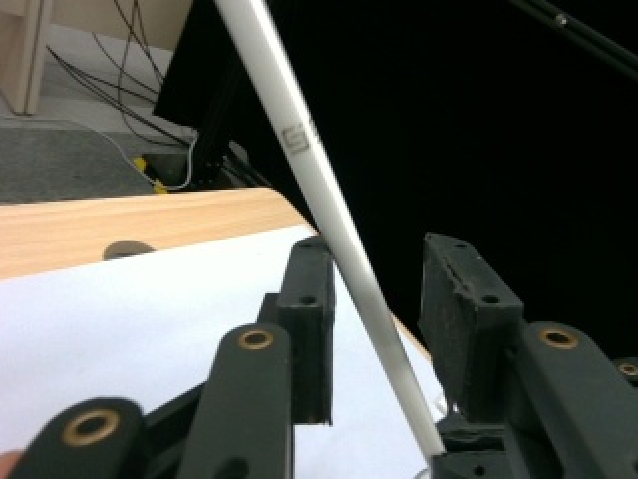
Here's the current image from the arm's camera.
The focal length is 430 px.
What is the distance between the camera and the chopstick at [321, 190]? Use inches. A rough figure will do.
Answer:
4
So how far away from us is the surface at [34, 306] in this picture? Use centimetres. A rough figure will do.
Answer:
30
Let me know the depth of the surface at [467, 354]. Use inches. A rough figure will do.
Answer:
3
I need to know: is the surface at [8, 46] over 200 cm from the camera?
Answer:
no
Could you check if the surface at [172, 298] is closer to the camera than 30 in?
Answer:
yes
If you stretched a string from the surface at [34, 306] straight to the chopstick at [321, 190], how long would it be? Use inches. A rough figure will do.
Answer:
11
